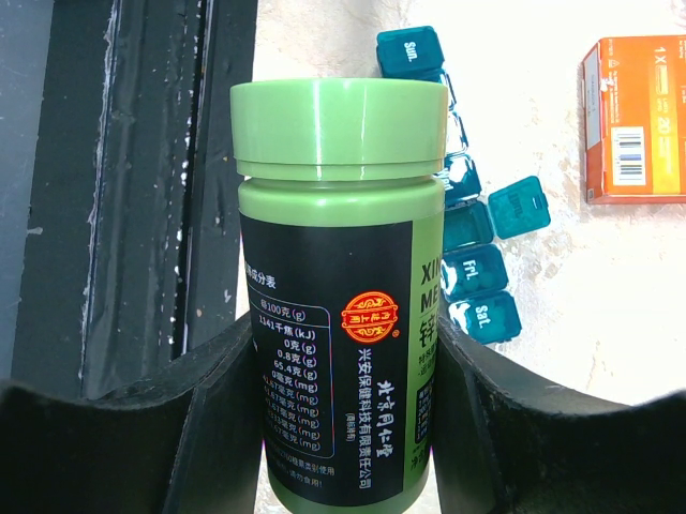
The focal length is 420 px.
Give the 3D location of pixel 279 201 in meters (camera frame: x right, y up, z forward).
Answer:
(-0.014, 0.012, 0.084)

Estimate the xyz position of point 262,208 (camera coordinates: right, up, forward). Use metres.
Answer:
(-0.018, 0.011, 0.087)

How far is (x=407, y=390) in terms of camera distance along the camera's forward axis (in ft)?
0.327

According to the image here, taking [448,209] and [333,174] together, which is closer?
[333,174]

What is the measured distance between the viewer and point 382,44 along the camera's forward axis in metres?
0.260

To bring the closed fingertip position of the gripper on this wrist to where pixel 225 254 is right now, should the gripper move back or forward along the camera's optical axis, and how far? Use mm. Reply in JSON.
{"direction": "forward", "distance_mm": 146}

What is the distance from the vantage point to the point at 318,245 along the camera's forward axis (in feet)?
0.275

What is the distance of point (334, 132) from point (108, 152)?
279 mm

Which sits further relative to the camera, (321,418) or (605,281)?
(605,281)

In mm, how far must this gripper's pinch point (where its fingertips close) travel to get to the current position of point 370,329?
60

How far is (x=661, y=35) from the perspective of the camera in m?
0.252

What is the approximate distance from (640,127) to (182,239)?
298 millimetres

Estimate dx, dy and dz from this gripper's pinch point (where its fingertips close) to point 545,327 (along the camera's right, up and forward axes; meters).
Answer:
(0.125, -0.023, 0.118)

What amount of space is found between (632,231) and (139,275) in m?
0.328

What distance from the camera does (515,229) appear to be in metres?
0.239

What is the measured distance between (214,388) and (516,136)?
262mm

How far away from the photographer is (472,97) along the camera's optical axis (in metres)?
0.283

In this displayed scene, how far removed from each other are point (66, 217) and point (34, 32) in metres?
0.141

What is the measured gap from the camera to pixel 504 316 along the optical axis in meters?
0.248

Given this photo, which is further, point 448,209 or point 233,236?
point 233,236

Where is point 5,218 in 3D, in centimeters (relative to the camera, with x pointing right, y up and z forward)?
(-24.4, 3.2, 29.4)

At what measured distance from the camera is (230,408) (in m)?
0.092

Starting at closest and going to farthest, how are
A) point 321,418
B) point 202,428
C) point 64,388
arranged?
point 202,428
point 321,418
point 64,388

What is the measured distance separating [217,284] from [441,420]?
221mm

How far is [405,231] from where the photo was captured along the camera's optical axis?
0.282ft

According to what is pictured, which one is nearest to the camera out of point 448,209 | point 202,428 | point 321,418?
point 202,428

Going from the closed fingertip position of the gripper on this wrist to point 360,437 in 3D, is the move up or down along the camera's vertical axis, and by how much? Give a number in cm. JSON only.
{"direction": "down", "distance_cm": 2.3}
